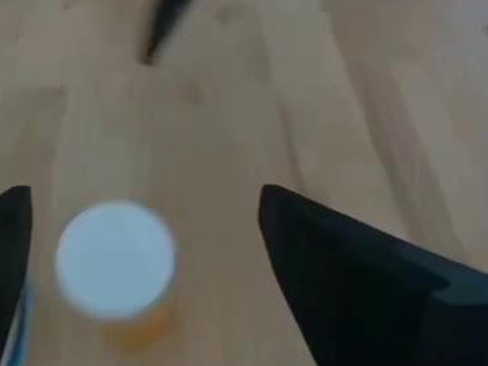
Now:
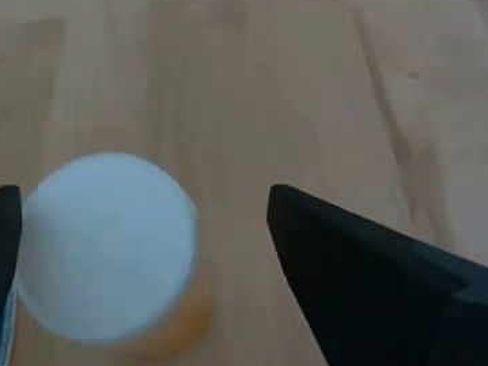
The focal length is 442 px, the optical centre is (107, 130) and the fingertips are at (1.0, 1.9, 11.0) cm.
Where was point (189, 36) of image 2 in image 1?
[162, 110]
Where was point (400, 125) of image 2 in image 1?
[306, 187]
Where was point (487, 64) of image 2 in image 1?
[362, 146]
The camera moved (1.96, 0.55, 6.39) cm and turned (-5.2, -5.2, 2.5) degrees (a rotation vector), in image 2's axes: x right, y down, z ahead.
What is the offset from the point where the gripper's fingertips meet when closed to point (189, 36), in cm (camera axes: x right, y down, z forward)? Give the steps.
Same point in image 1: (162, 110)
Lens distortion: small
With the camera's turn undone = (162, 110) rotated by (5.2, 5.2, -2.5) degrees = (202, 66)
Disparity in y = 66 − 36 = 30 px
Pixels from centre = 66 − 130 = -64 px
Depth = (focal length × move down − pixels from centre × move ahead) ÷ disparity = (442 × 0.55 − (-64) × 6.39) ÷ 30 = (243.1 − (-408.96)) ÷ 30 = 652.06 ÷ 30 = 21.7 cm
Right of the camera = (x − centre x) × depth ÷ focal length = (189 − 107) × 21.7 ÷ 442 = 4.0 cm
Down from the camera = (y − centre y) × depth ÷ focal length = (36 − 130) × 21.7 ÷ 442 = -4.6 cm
Offset = (right, down, depth) − fingertips = (4.0, -4.6, 21.7) − (1.0, 1.9, 11.0) = (3.0, -6.5, 10.7) cm
Between the fingers? no
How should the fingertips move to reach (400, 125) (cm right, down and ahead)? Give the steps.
Same point in image 1: (306, 187)
Lens distortion: small
With the camera's turn undone = (306, 187) rotated by (5.2, 5.2, -2.5) degrees = (356, 138)
Disparity in x = 356 − 400 = -44 px
Pixels from centre = 356 − 107 = 249 px
Depth = (focal length × move right − pixels from centre × move ahead) ÷ disparity = (442 × 1.96 − 249 × 6.39) ÷ (-44) = (866.32 − 1591.11) ÷ (-44) = -724.79 ÷ (-44) = 16.5 cm
Right of the camera ≈ 11.1 cm
Down from the camera ≈ -0.2 cm
Offset = (right, down, depth) − fingertips = (11.1, -0.2, 16.5) − (1.0, 1.9, 11.0) = (10.1, -2.1, 5.5) cm
Between the fingers? no
